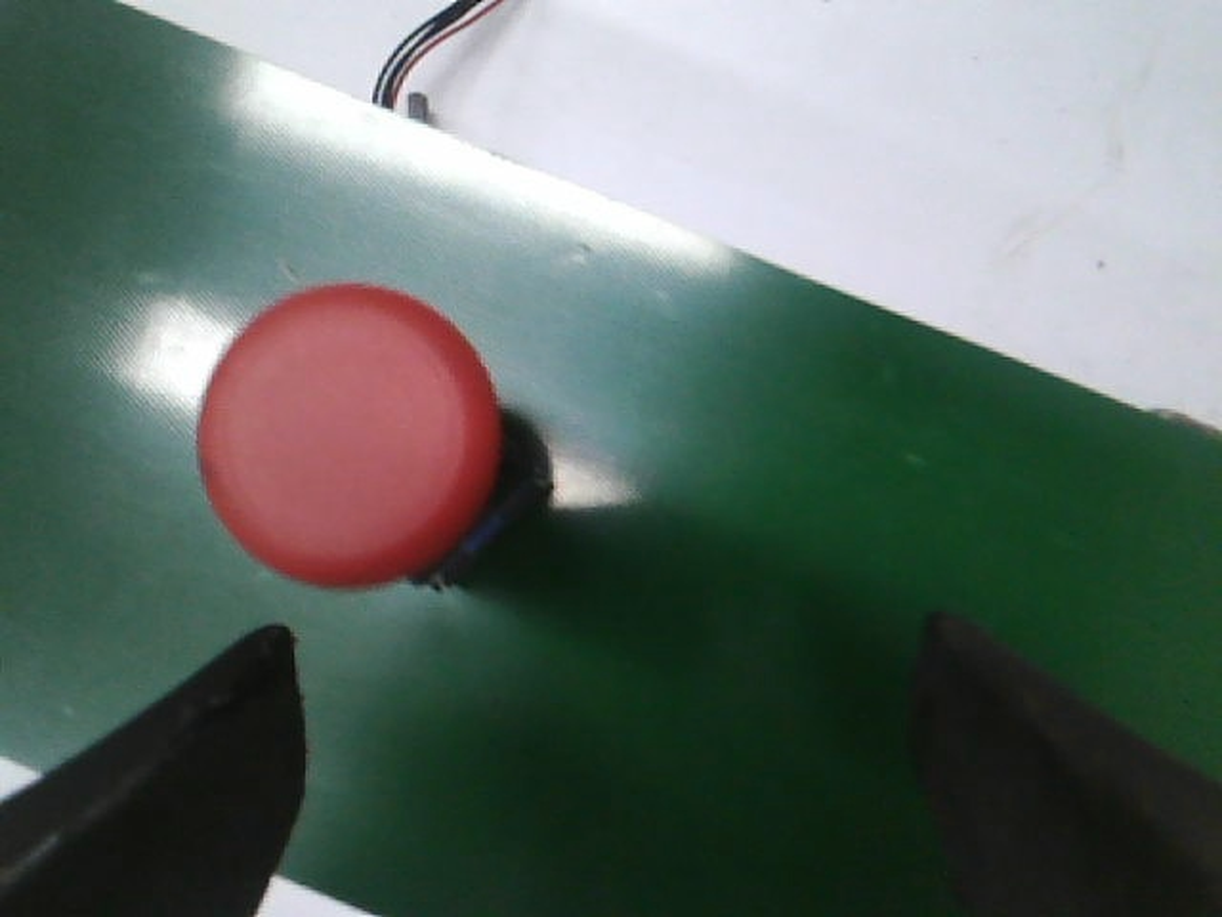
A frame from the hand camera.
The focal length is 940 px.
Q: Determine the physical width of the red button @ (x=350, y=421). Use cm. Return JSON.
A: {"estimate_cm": 2.9}
